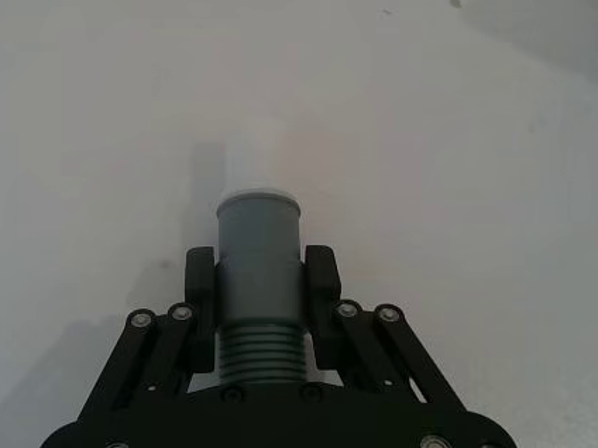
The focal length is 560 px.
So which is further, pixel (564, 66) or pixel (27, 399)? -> pixel (564, 66)
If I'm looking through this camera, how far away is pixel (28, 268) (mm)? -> 168
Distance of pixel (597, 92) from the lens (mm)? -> 231
